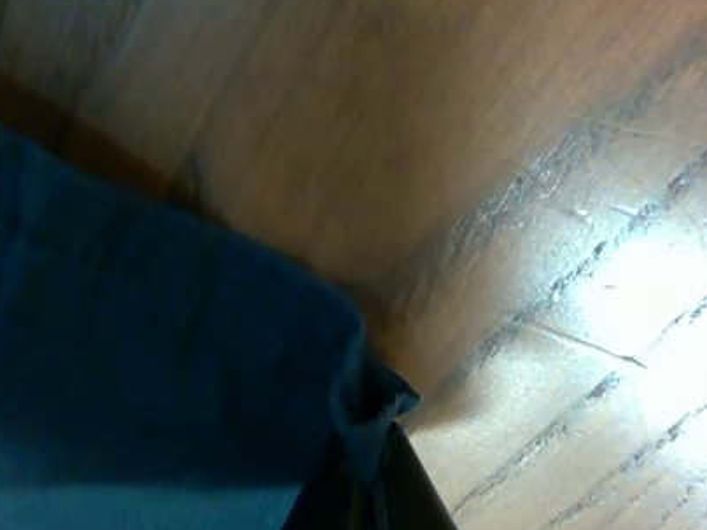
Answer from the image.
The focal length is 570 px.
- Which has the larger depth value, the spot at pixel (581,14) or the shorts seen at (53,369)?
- The shorts seen at (53,369)
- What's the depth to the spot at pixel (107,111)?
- 3.3 inches
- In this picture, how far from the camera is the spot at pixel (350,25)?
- 3.0 inches
